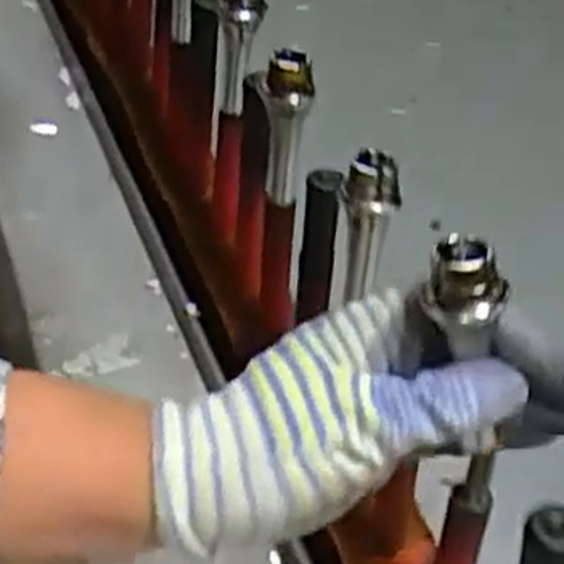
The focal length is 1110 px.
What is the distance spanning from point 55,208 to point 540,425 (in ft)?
1.62

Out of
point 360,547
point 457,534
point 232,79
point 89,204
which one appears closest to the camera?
point 457,534

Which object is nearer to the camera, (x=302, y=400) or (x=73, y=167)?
(x=302, y=400)

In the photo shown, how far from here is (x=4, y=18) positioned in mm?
1059

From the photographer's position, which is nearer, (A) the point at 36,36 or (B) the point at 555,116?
(A) the point at 36,36

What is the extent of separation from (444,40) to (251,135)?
0.74 meters

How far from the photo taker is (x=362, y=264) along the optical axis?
1.623 feet

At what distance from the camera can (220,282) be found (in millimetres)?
745

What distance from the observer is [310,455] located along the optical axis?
0.36m

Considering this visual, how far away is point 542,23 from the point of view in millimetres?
1293

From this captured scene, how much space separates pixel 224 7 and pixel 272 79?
0.358 ft

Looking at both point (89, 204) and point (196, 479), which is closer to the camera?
point (196, 479)

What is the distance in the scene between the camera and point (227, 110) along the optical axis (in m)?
0.66

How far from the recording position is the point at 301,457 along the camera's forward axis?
0.36 meters

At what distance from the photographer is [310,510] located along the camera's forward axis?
370 millimetres

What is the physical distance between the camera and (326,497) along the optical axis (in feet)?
1.21

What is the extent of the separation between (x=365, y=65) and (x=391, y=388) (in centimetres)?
102.6

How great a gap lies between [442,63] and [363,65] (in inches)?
3.78

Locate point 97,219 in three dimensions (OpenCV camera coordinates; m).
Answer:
(-0.136, -0.046, 0.809)

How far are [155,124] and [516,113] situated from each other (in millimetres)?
650

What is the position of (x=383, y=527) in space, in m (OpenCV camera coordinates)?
(0.047, 0.114, 0.514)

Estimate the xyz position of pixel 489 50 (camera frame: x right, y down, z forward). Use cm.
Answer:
(24.6, -27.5, 131.5)

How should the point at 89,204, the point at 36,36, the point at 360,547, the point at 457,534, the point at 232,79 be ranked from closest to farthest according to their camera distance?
the point at 457,534
the point at 360,547
the point at 232,79
the point at 89,204
the point at 36,36
